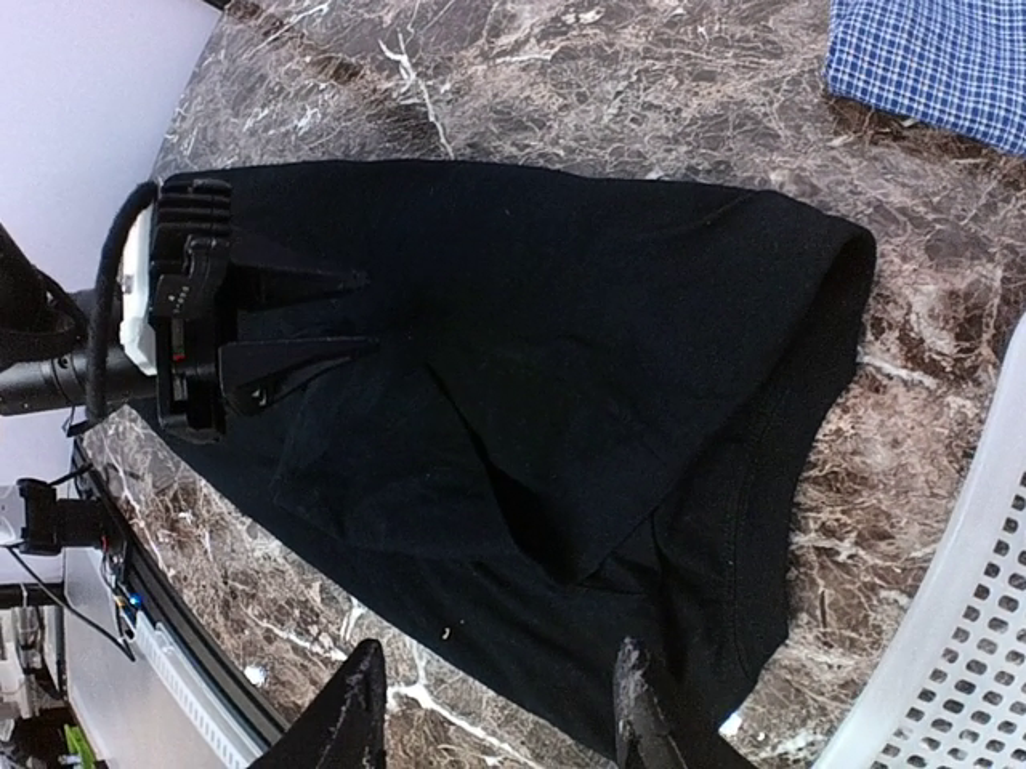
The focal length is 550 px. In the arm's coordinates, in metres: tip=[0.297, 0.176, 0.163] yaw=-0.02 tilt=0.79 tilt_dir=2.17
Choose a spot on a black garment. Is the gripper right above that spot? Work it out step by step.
Black garment: pixel (553, 473)
Where the gripper would land: (675, 558)
Gap right in the picture ≈ -0.056 m
Gap up in the picture ≈ 0.037 m
Picture right, in the arm's axes = (cos(yaw), sin(yaw)) = (cos(-0.02), sin(-0.02)) = (1.000, -0.020)
Picture up, in the arm's axes = (-sin(yaw), cos(yaw)) = (0.020, 1.000)
Move = gap right · picture right + gap up · picture up = -0.056 · (1.000, -0.020) + 0.037 · (0.020, 1.000) = (-0.055, 0.038) m
Goal = tip + move = (0.297, 0.176) + (-0.055, 0.038) = (0.242, 0.214) m
Length of the move = √((-0.055)² + 0.038²) = 0.067 m
Lined up (within 0.02 m)? 0.067 ≥ 0.02, so no
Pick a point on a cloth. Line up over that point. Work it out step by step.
Cloth: pixel (885, 56)
Where the gripper would land: (675, 558)
Gap right in the picture ≈ 0.124 m
Gap up in the picture ≈ 0.201 m
Picture right, in the arm's axes = (cos(yaw), sin(yaw)) = (cos(-0.02), sin(-0.02)) = (1.000, -0.020)
Picture up, in the arm's axes = (-sin(yaw), cos(yaw)) = (0.020, 1.000)
Move = gap right · picture right + gap up · picture up = 0.124 · (1.000, -0.020) + 0.201 · (0.020, 1.000) = (0.128, 0.199) m
Goal = tip + move = (0.297, 0.176) + (0.128, 0.199) = (0.425, 0.375) m
Length of the move = √(0.128² + 0.199²) = 0.237 m
Already lined up (within 0.02 m)? 0.237 ≥ 0.02, so no
